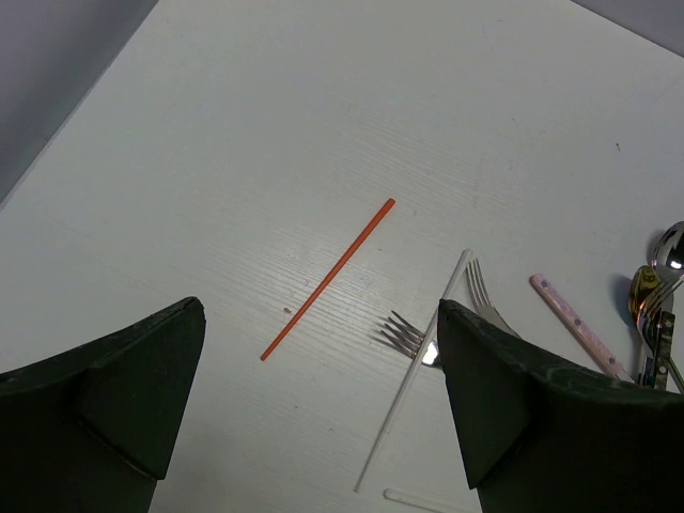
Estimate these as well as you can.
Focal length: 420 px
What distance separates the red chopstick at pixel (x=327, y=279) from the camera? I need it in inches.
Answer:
15 inches.
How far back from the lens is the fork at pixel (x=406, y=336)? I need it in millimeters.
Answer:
372 millimeters.
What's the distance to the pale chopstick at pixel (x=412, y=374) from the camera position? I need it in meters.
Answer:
0.36 meters.
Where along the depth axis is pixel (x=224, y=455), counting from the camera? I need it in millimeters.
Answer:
326 millimeters.
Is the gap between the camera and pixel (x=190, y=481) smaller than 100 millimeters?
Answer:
No.
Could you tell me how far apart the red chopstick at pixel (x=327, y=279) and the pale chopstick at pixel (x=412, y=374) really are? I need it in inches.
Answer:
4 inches.
